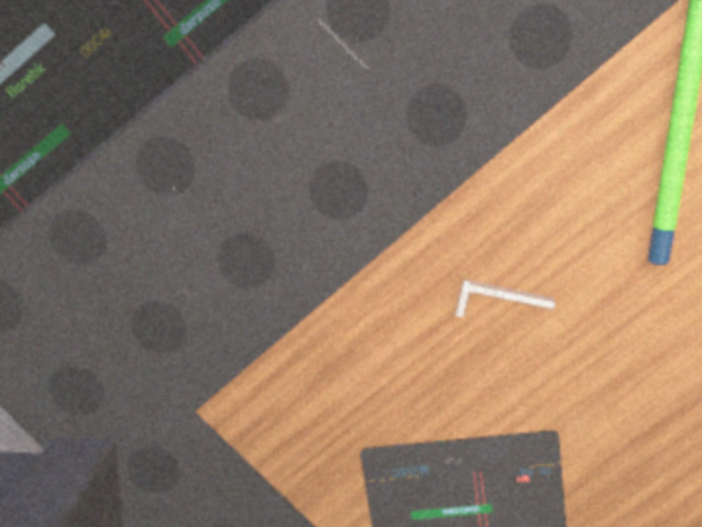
When you look at this picture and think about how far things are from the camera, which would you say is nearer, the pen at pixel (x=689, y=69) or point (x=321, y=419)?
the pen at pixel (x=689, y=69)
Could you check if the card at pixel (x=465, y=492) is closer to the camera than 870 millimetres?
yes
Report the depth value at the hex key at pixel (x=496, y=293).
~387 millimetres
From the camera, how far is point (x=547, y=118)?
~370 millimetres
Give me the depth of point (x=276, y=494).
~430 millimetres
